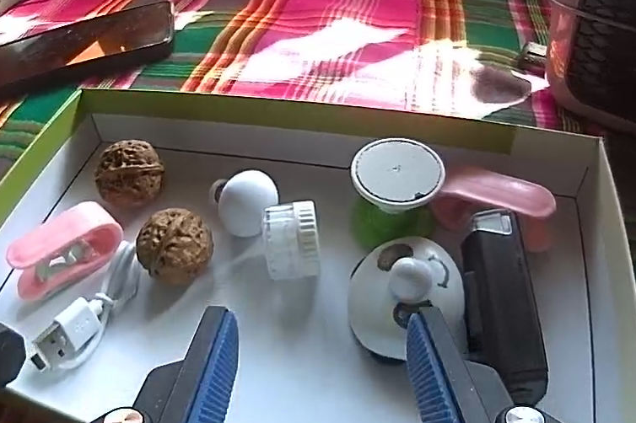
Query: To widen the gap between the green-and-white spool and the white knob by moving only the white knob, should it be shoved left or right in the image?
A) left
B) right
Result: A
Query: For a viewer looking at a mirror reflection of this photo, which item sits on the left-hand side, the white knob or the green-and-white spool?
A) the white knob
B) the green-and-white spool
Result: B
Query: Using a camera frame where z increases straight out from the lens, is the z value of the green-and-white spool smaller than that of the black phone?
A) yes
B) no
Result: A
